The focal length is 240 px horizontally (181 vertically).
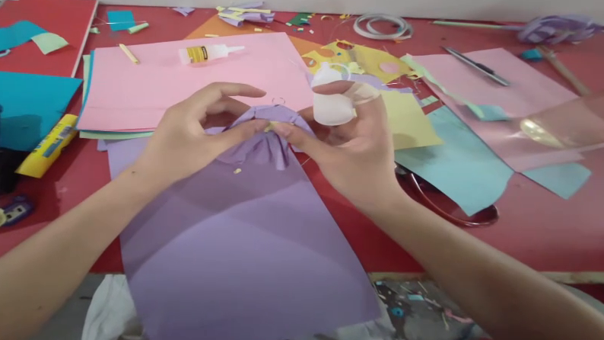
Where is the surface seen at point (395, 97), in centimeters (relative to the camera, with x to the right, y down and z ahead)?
(11.7, -12.6, 34.3)

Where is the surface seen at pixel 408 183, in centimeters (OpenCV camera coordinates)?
(10.9, 1.5, 32.3)

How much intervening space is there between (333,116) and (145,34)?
37.4cm

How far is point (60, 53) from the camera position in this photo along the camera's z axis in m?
0.229

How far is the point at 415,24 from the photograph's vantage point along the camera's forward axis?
0.490 meters

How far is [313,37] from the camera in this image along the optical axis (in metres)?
0.397

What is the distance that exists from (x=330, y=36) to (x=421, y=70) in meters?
0.164

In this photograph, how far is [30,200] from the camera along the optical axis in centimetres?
18.8

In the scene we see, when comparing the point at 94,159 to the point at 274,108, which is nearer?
the point at 274,108

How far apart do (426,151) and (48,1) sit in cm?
66.5

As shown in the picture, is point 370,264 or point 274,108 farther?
point 370,264

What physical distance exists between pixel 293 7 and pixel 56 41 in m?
0.417

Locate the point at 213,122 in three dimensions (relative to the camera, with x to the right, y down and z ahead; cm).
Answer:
(-8.7, -6.2, 22.7)

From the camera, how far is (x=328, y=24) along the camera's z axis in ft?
1.394

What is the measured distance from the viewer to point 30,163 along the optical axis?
7.08 inches

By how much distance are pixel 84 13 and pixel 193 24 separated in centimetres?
19.0

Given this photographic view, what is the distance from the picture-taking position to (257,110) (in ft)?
0.654

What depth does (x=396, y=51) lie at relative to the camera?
441 mm

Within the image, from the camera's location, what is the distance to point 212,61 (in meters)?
0.308

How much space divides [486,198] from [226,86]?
1.057 ft
